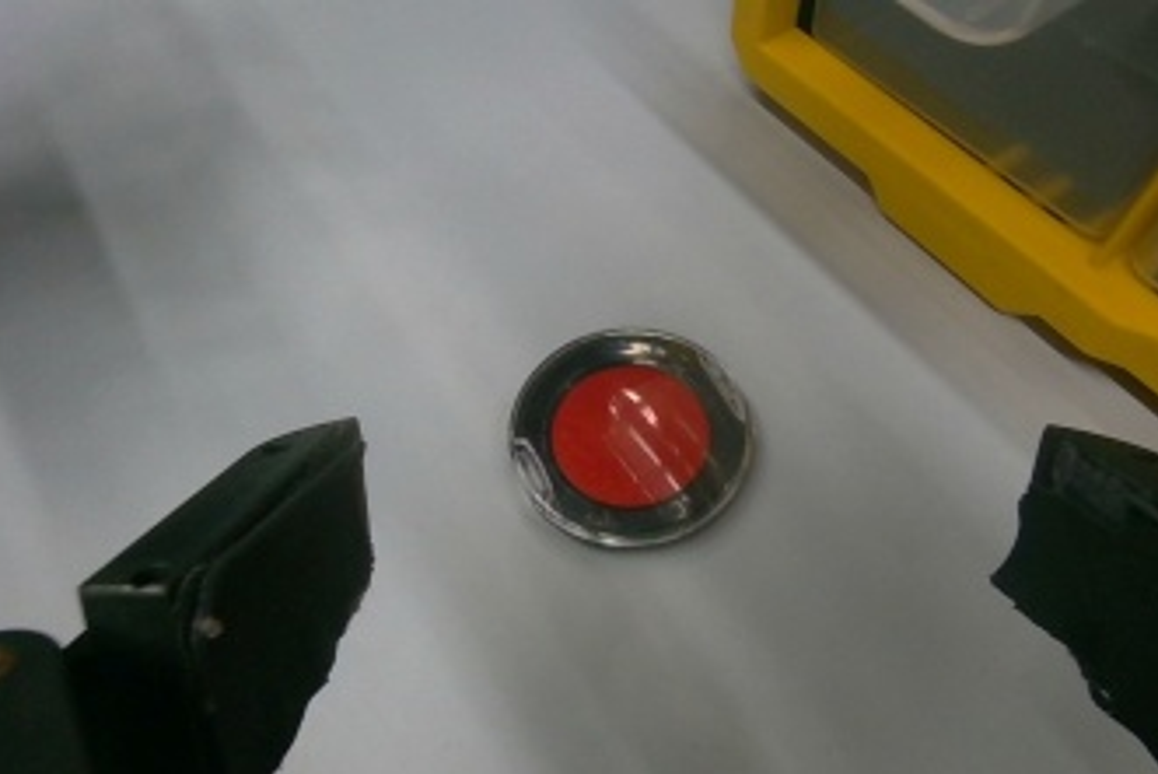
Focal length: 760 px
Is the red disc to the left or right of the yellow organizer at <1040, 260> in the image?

Left

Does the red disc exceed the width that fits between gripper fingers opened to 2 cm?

Yes

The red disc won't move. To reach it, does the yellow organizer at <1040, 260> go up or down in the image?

Down

